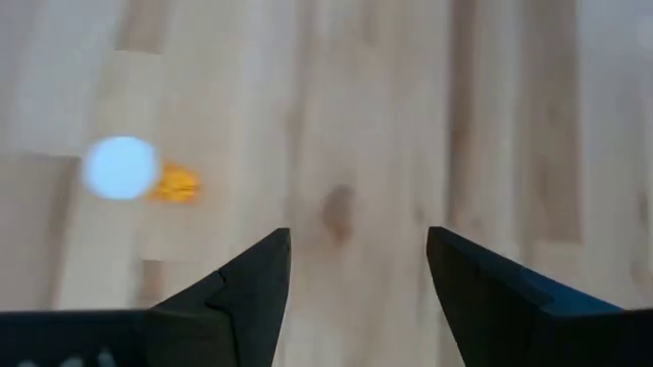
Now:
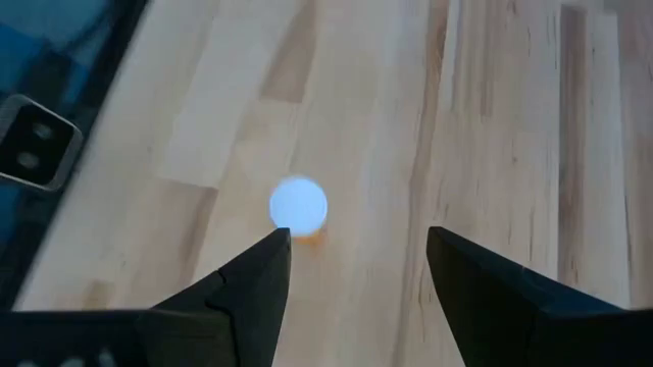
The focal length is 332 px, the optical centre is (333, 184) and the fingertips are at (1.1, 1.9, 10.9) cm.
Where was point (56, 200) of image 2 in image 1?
out of view
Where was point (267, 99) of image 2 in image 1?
[123, 50]
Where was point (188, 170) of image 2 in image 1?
[44, 139]
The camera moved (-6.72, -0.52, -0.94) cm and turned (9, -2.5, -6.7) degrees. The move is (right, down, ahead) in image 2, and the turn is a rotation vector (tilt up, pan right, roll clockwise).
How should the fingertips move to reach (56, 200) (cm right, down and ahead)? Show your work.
Same point in image 1: out of view, so can't triangulate
Estimated depth ≈ 20.7 cm
Right of the camera ≈ -17.5 cm
Down from the camera ≈ 1.0 cm
Offset = (right, down, depth) − fingertips = (-17.5, 1.0, 20.7) − (1.1, 1.9, 10.9) = (-18.6, -0.9, 9.8) cm
Would closing now pinch that exact spot? no
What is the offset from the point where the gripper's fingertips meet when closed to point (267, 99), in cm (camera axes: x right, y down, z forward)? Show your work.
Same point in image 1: (123, 50)
Lens distortion: small
Corrected for the turn = (123, 50) rotated by (-9, 2.5, 6.7) degrees = (166, 89)
Disparity in x = 166 − 267 = -101 px
Pixels from centre = 166 − 333 = -167 px
Depth = (focal length × move right − pixels from centre × move ahead) / disparity = (332 × (-6.72) − (-167) × (-0.94)) / (-101) = (-2231.04 − 156.98) / (-101) = -2388.02 / (-101) = 23.6 cm
Right of the camera = (x − centre x) × depth / focal length = (267 − 333) × 23.6 / 332 = -4.7 cm
Down from the camera = (y − centre y) × depth / focal length = (99 − 184) × 23.6 / 332 = -6.0 cm
Offset = (right, down, depth) − fingertips = (-4.7, -6.0, 23.6) − (1.1, 1.9, 10.9) = (-5.8, -7.9, 12.7) cm
Would closing now pinch that exact spot? no
